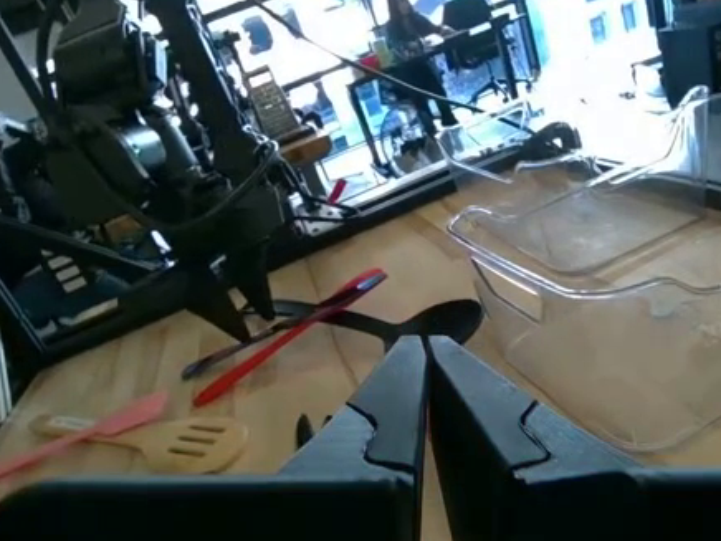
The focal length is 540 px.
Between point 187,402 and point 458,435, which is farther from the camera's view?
point 187,402

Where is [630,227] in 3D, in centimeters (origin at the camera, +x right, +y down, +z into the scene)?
(24.8, -3.9, 48.1)

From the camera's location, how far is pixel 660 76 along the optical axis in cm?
333.4

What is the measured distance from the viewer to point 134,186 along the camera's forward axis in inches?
14.46

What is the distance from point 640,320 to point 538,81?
4.508 meters

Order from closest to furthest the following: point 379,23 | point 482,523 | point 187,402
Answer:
point 482,523 → point 187,402 → point 379,23

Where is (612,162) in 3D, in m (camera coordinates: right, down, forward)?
(0.282, -0.120, 0.588)

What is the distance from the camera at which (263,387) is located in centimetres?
46.6

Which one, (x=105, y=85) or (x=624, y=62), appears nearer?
(x=105, y=85)

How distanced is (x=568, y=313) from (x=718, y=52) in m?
3.539

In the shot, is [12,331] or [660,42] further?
[660,42]

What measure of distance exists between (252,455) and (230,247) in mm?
168

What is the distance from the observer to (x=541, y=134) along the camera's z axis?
0.722 meters

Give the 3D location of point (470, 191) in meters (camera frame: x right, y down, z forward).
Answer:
(0.148, -0.106, 0.715)

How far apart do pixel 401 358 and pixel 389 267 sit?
510 mm

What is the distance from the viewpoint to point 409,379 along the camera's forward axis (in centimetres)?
8.3

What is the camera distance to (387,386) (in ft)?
0.263

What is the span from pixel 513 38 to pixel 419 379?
460.5 centimetres

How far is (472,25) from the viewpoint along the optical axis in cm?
406.7

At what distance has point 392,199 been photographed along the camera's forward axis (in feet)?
2.537

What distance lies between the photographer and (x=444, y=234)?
62.8 centimetres

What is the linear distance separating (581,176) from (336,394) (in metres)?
0.403

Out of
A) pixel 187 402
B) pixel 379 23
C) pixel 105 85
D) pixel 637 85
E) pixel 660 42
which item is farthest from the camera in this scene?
pixel 379 23
